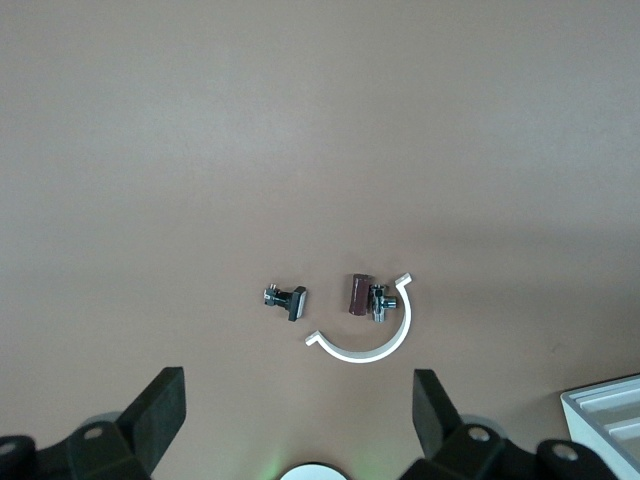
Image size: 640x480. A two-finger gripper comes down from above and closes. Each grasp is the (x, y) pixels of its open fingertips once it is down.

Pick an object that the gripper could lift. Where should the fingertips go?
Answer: [[288, 279], [291, 325]]

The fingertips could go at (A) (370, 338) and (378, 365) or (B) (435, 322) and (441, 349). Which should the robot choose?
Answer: A

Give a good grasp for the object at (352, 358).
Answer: [[377, 334], [394, 357]]

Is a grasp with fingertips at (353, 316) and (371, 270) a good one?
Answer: Yes

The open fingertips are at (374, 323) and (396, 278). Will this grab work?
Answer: No

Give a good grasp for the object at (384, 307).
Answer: [[364, 318], [371, 267]]

